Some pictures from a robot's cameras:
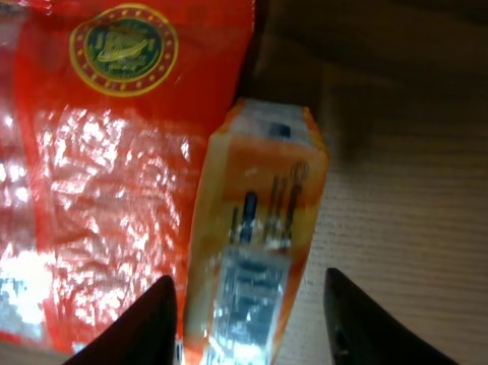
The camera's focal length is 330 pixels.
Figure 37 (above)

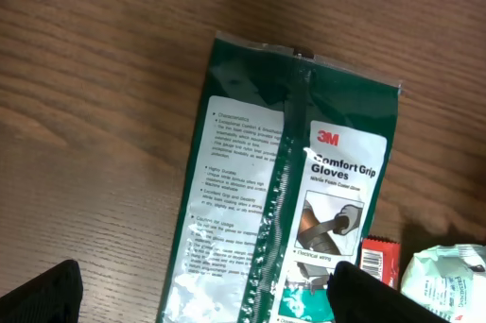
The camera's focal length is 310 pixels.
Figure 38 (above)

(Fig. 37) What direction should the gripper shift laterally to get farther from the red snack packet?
right
